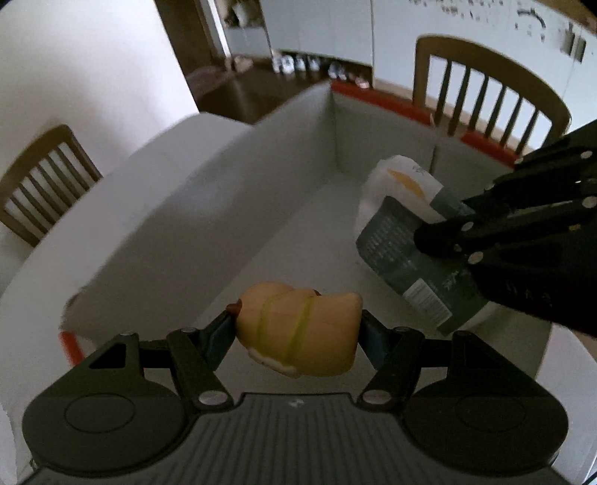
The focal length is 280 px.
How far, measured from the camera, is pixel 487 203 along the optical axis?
0.122 meters

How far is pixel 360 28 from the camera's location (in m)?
1.367

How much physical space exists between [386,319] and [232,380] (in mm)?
129

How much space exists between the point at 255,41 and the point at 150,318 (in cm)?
267.9

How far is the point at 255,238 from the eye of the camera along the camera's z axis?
244mm

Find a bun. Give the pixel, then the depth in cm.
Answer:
(303,328), 12.3 cm

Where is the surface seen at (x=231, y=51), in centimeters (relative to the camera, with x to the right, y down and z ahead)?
(-66.8, -202.5, 230.6)

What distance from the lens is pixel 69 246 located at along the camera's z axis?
0.308 m

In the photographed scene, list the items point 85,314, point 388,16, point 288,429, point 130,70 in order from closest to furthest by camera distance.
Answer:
point 288,429 < point 85,314 < point 130,70 < point 388,16

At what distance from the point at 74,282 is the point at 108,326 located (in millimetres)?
201

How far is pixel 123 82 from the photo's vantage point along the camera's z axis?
0.775 m

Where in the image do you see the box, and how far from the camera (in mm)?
[295, 150], 224 mm

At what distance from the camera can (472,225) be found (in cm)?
10.5

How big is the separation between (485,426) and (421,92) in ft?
2.711

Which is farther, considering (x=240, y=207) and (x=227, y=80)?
(x=227, y=80)

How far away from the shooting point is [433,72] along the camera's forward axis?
126.8cm

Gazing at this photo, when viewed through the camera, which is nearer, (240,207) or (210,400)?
(210,400)

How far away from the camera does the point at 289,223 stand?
265 mm

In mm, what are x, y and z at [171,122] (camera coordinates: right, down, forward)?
(-552, -554, 1054)
